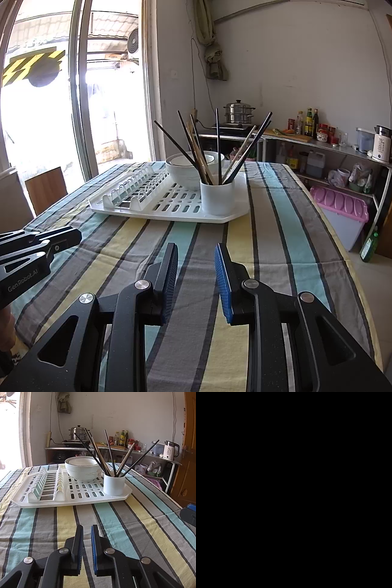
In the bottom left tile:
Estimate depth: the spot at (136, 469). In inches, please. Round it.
64
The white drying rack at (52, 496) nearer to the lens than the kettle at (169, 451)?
yes
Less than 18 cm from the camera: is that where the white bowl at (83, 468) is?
no
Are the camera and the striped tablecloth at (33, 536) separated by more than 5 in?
yes
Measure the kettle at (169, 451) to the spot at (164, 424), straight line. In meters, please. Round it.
0.60
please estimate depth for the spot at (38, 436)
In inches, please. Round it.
49
